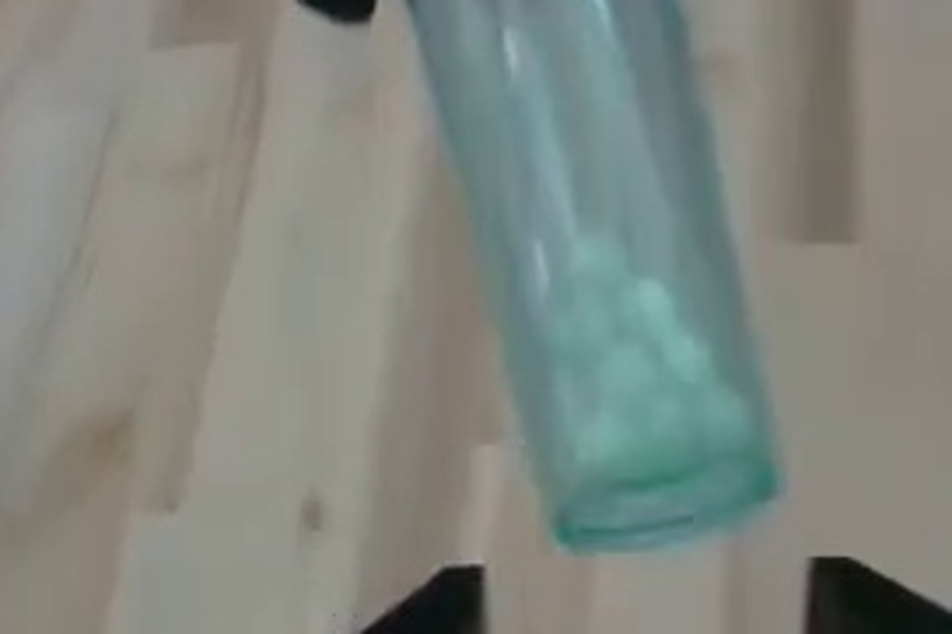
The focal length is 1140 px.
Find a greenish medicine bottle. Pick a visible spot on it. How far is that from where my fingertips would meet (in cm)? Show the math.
Where the fingertips would meet: pixel (641, 613), depth ≈ 11.0 cm
Greenish medicine bottle: pixel (579, 190), depth ≈ 9.8 cm
Forward = object depth - fingertip depth = 9.8 - 11.0 = -1.2 cm
Right of the fingertips ≈ -0.6 cm
Down from the fingertips ≈ -3.8 cm
Straight-line distance = sqrt(forward^2 + right^2 + down^2) = sqrt((-1.2)^2 + (-0.6)^2 + (-3.8)^2) = 4.0 cm
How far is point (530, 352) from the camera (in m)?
0.108
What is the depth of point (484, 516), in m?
0.393
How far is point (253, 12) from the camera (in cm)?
50.7
